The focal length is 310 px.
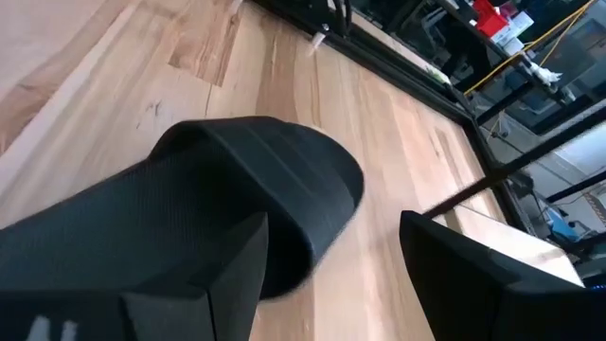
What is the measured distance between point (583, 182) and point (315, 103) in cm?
363.9

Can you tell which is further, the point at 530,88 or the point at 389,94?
the point at 530,88

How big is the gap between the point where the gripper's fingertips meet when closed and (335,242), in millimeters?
126

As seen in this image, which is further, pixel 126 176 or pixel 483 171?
pixel 483 171

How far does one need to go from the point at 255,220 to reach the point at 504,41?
2634 millimetres

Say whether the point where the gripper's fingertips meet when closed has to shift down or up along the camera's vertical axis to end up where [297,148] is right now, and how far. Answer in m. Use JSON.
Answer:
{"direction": "up", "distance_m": 0.031}

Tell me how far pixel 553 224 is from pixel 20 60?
3.389m

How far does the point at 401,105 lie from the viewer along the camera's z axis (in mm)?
444

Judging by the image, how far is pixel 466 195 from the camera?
25.4 centimetres

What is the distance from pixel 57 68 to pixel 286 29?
25.5 centimetres

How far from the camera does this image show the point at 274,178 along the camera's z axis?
0.146 metres

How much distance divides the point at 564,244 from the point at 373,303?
10.726 ft

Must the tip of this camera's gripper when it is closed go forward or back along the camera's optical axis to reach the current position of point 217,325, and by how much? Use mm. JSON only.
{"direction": "back", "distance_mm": 48}

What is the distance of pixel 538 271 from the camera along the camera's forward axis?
0.065 meters

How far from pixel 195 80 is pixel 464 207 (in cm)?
25.3

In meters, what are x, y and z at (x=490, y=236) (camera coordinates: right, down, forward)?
(0.160, 0.058, 0.269)

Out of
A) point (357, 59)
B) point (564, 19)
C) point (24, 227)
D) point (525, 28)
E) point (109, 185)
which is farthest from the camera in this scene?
point (564, 19)

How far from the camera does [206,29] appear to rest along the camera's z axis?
28.7 cm

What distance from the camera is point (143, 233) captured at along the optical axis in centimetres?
13.7

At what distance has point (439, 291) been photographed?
0.261ft

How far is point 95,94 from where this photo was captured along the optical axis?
0.188 meters

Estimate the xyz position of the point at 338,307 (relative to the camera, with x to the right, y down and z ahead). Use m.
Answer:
(0.019, 0.089, 0.200)

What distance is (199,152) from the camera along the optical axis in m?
0.153

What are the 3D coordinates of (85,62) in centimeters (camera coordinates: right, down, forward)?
(-14.5, -7.1, 19.7)

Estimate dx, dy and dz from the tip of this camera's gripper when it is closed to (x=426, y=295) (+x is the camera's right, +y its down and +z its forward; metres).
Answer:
(0.023, 0.017, -0.023)

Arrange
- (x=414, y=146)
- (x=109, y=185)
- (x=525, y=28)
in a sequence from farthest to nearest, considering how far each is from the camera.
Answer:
(x=525, y=28) → (x=414, y=146) → (x=109, y=185)

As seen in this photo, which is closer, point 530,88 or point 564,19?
point 564,19
